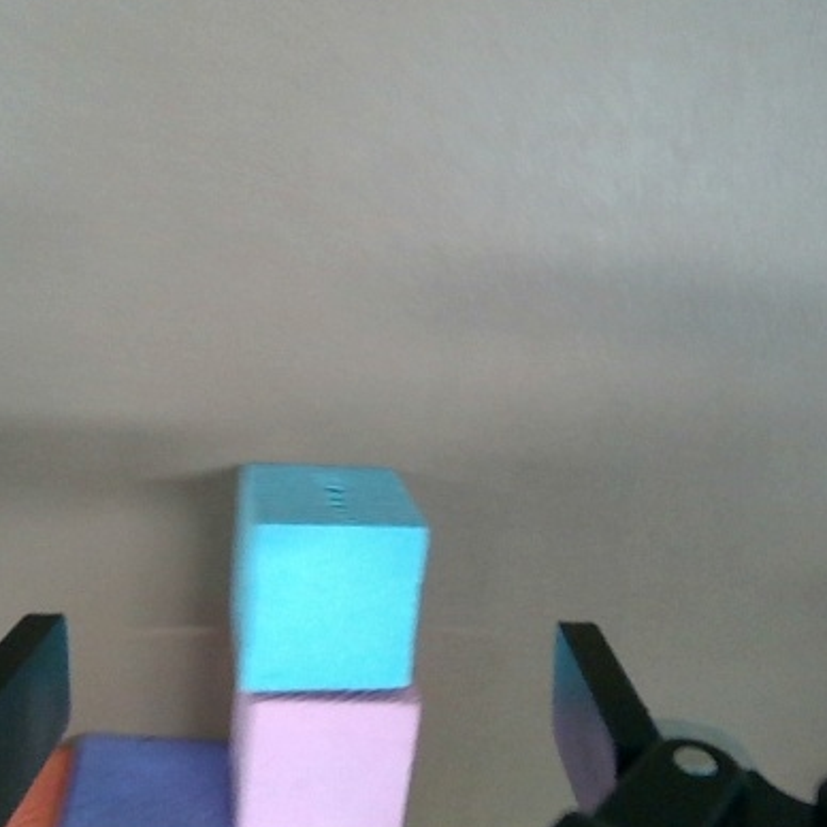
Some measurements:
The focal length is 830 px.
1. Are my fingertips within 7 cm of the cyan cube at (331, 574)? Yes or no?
No
